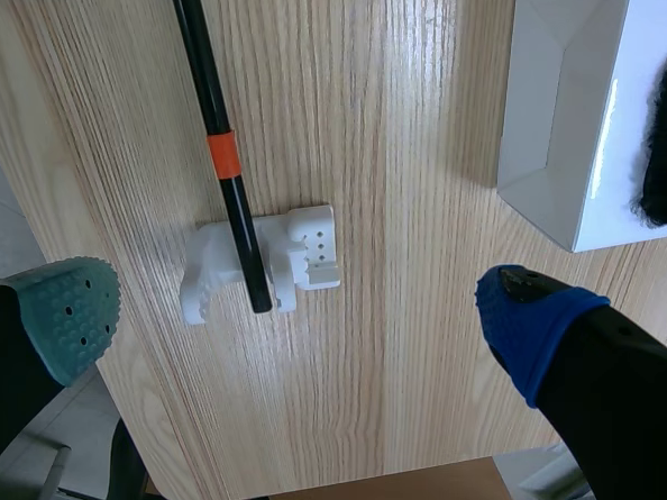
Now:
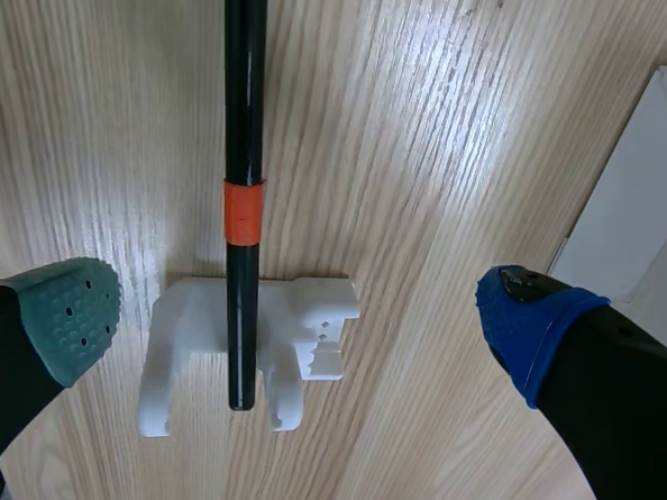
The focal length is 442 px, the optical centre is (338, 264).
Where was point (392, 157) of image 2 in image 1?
[331, 101]
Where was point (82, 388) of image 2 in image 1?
[156, 329]
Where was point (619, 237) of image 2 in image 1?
[529, 121]
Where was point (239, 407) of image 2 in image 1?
[258, 308]
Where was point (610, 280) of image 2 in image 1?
[532, 158]
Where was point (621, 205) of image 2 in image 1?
[525, 95]
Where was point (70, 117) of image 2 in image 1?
[109, 120]
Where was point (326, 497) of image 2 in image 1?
[375, 419]
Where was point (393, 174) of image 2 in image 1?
[336, 114]
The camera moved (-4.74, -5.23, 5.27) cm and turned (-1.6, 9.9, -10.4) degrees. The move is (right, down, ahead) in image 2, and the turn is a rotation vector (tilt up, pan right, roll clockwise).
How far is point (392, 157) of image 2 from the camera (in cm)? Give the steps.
Match in image 1: (331, 101)
Lens distortion: small
Corrected for the turn = (331, 101) rotated by (1.6, -9.9, 10.4) degrees = (285, 79)
Shift in x = 285 - 392 = -107 px
Pixels from centre = 285 - 338 = -53 px
Depth = (focal length * move right - pixels from centre * move ahead) / shift = (442 * (-4.74) - (-53) * 5.27) / (-107) = (-2095.08 - (-279.31)) / (-107) = -1815.77 / (-107) = 17.0 cm
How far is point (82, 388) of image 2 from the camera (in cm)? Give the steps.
Match in image 1: (156, 329)
Lens distortion: small
Corrected for the turn = (156, 329) rotated by (1.6, -9.9, 10.4) degrees = (51, 278)
Shift in y = 278 - 388 = -110 px
Pixels from centre = 278 - 264 = 14 px
Depth = (focal length * move down - pixels from centre * move ahead) / shift = (442 * (-5.23) - 14 * 5.27) / (-110) = (-2311.66 - 73.78) / (-110) = -2385.44 / (-110) = 21.7 cm
